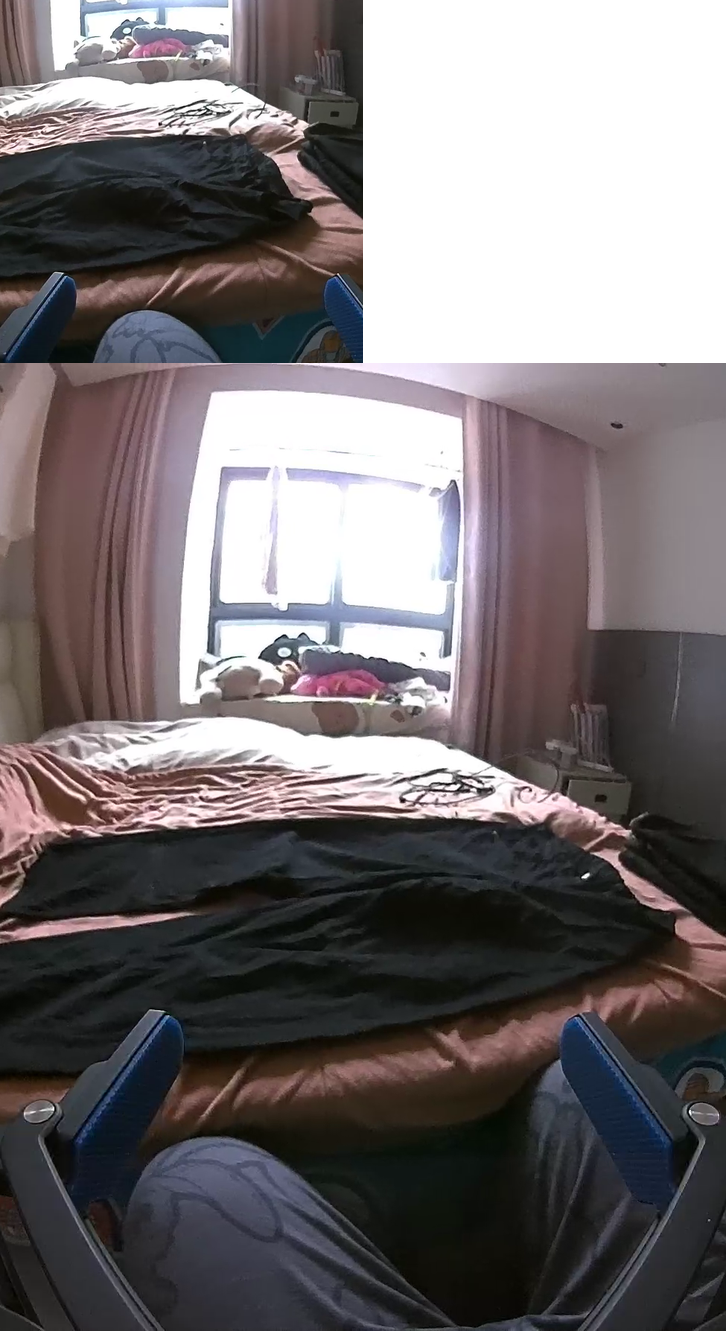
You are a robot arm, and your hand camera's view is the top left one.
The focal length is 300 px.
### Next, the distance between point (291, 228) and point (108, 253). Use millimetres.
218 mm

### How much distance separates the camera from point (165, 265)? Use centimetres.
31.0 cm

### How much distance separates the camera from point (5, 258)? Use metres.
0.320 m

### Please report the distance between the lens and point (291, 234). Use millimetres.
337 mm

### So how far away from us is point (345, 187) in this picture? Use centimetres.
40.8 cm

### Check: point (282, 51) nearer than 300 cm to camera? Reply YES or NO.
YES

